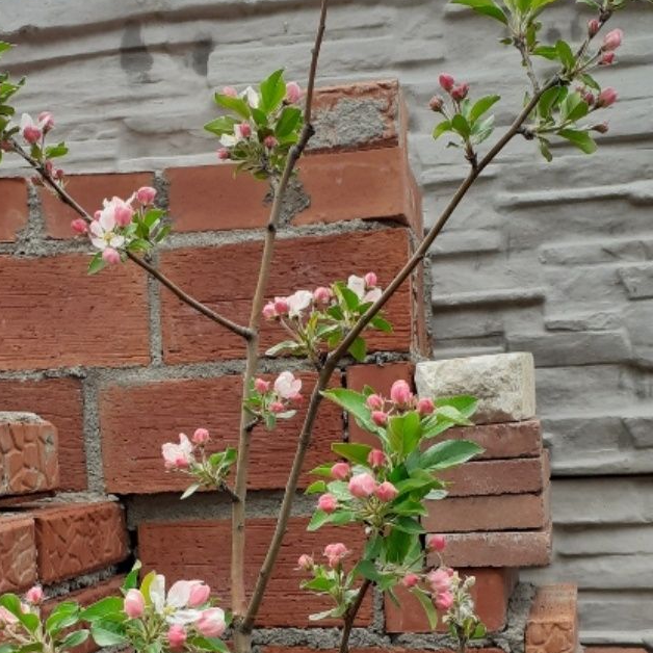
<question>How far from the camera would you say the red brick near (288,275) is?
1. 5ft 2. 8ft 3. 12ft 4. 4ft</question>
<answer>1</answer>
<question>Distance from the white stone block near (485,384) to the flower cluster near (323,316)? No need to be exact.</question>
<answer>1ft</answer>
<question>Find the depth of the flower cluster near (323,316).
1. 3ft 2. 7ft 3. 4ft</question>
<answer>3</answer>
